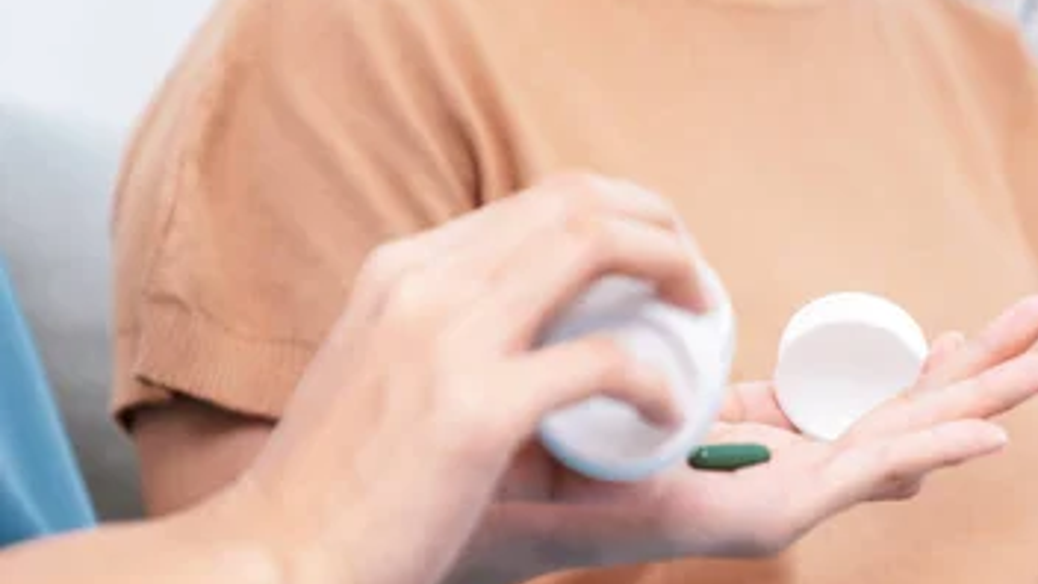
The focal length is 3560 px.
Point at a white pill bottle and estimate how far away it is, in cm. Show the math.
Pixel: (650, 346)
Edges: (591, 476), (706, 266)
Apparent size = √((706 − 591)² + (476 − 266)²) = 239 px
Real size ≈ 6.0 cm
Depth = focal length × real size ÷ apparent size = 3560 × 6.0 ÷ 239 = 89.4 cm
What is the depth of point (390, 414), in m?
0.849
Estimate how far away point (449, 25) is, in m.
1.183
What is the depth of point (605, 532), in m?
0.957
